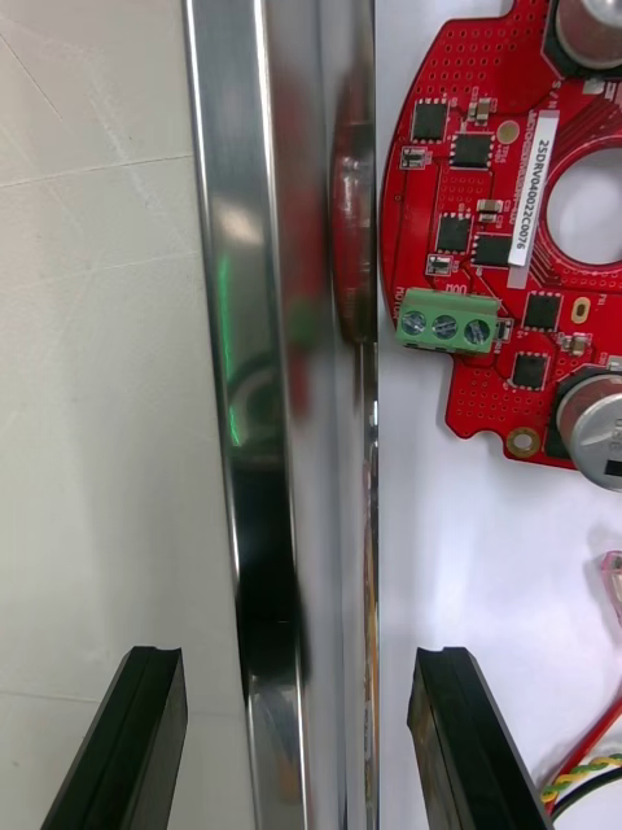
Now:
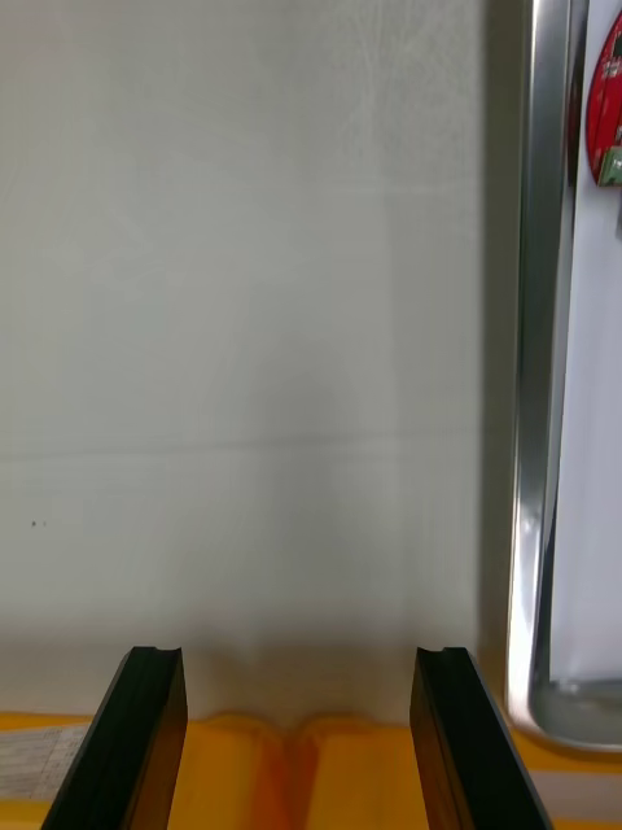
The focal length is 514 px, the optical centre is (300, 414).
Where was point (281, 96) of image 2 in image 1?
out of view
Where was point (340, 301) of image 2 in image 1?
out of view
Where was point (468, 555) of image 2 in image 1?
out of view
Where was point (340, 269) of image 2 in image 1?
out of view
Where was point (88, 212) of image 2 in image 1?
out of view
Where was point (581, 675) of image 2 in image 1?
out of view
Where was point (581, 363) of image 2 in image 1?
out of view
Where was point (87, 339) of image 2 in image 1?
out of view
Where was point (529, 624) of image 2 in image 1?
out of view
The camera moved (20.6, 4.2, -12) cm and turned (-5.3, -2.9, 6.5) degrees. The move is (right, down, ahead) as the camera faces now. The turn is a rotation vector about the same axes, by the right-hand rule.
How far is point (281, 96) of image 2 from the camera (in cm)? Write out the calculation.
In image 1: out of view, so can't triangulate
Estimated depth ≈ 17.2 cm
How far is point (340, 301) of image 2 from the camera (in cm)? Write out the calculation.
In image 1: out of view, so can't triangulate
Estimated depth ≈ 19.6 cm
